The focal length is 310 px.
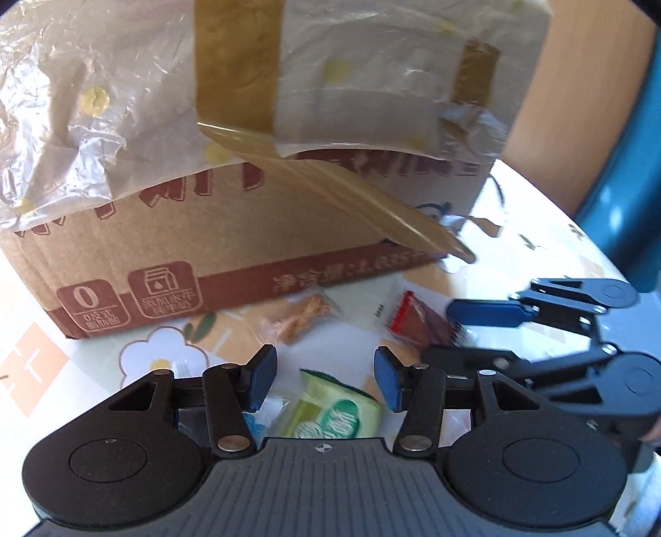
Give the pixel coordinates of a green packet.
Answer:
(334,417)

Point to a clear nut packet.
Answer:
[305,316]

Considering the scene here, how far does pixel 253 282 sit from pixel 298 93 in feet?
0.340

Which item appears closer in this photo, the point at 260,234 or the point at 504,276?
the point at 260,234

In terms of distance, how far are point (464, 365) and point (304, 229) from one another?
0.109 m

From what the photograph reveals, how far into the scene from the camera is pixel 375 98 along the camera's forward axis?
0.108 meters

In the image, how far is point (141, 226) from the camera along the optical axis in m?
0.113

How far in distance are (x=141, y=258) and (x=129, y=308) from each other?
3.9 centimetres

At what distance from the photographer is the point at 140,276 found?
13.2 centimetres

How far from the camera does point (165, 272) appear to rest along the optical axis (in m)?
0.137

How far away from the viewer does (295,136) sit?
10.9 centimetres

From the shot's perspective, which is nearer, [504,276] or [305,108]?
[305,108]

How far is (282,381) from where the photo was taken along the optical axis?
160 mm

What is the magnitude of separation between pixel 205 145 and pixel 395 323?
0.143 m

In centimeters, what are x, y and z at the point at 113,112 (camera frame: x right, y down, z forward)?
(-7.0, -5.5, 7.3)

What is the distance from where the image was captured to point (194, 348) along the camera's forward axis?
166mm

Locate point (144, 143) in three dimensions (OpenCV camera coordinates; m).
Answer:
(-0.062, -0.047, 0.087)

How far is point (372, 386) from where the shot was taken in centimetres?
16.6
